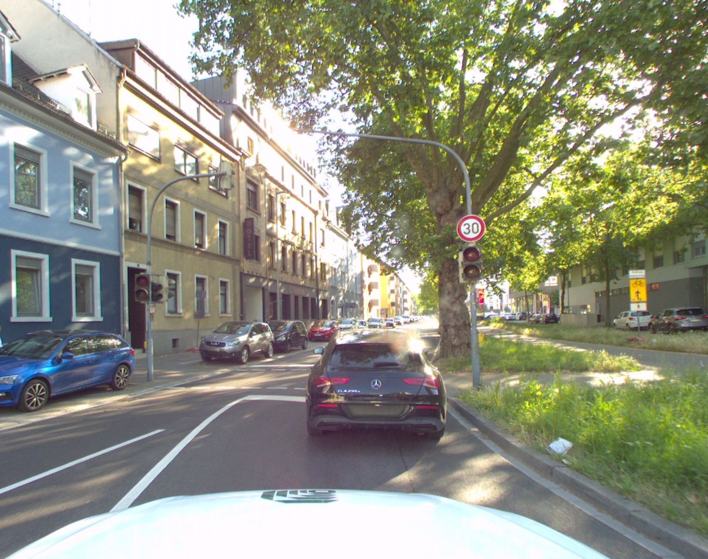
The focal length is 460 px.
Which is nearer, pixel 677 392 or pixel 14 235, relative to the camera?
pixel 677 392

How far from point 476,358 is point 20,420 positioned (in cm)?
1215

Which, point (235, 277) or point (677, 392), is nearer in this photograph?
point (677, 392)

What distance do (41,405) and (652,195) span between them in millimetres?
29598

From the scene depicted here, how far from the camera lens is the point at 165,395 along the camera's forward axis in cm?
976

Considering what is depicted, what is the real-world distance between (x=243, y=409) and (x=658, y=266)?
48473 mm

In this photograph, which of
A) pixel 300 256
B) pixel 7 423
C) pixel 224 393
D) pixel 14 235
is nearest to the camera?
pixel 7 423

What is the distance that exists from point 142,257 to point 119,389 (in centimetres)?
885

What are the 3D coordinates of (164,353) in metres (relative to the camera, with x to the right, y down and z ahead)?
(-8.45, 3.20, 18.98)

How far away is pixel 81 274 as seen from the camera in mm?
14925

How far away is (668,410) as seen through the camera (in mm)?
5398

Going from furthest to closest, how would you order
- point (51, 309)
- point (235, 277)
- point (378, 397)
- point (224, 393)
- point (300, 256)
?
point (300, 256) → point (235, 277) → point (51, 309) → point (224, 393) → point (378, 397)

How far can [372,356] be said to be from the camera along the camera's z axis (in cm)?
540

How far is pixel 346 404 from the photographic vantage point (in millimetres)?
5221

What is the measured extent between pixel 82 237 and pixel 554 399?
15.0m

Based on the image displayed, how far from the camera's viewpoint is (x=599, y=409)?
19.8ft

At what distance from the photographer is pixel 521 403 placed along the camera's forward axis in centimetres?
712

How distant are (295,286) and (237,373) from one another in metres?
23.4

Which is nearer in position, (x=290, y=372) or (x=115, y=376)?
(x=115, y=376)

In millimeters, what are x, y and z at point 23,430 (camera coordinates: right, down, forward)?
(-5296, 2374, 6464)

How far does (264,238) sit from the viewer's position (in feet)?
101

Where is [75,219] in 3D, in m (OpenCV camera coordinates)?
(-9.70, -2.09, 14.79)

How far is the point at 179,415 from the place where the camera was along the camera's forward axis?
7.43 metres
